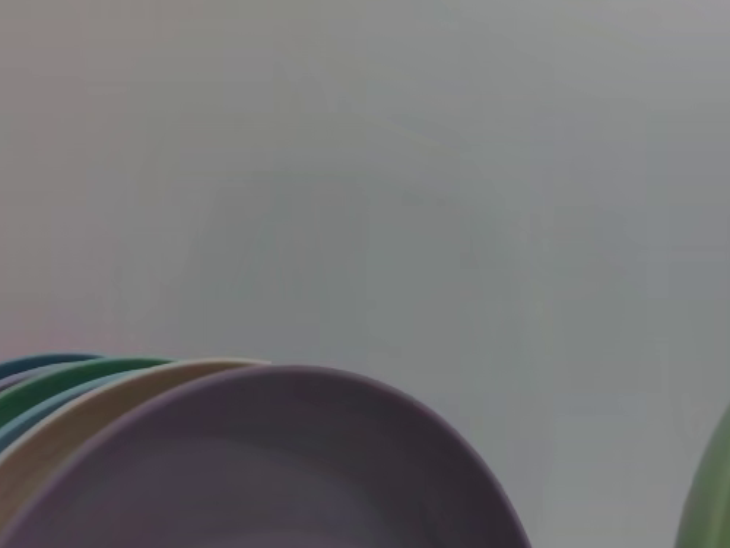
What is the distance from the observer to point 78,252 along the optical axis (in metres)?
0.414

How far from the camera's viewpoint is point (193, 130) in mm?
442

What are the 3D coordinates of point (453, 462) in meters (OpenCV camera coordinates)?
(0.028, 0.059, 0.278)

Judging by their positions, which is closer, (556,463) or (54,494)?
(54,494)

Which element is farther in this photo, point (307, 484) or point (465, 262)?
point (465, 262)

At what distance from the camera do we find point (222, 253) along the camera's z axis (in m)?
0.443

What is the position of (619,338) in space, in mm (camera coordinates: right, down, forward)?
(149, 38, 525)

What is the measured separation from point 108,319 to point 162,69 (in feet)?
0.411

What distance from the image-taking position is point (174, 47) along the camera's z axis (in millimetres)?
441

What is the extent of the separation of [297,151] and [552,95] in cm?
16.6

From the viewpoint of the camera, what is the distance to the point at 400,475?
0.275 metres

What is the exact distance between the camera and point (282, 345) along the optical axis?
0.450 metres

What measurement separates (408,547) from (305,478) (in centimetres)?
4.5

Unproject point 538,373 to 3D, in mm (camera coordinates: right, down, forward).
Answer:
(97, 56, 502)

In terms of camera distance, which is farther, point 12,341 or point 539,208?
point 539,208

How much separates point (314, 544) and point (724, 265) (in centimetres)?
38.8

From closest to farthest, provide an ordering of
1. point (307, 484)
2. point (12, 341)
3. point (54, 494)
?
1. point (54, 494)
2. point (307, 484)
3. point (12, 341)

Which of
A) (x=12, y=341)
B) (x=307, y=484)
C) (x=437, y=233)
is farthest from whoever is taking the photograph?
(x=437, y=233)

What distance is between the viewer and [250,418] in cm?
24.3

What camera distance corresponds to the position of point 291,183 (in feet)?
1.514

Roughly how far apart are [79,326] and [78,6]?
5.91 inches

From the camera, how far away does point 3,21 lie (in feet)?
1.324

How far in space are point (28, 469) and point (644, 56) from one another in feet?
1.500
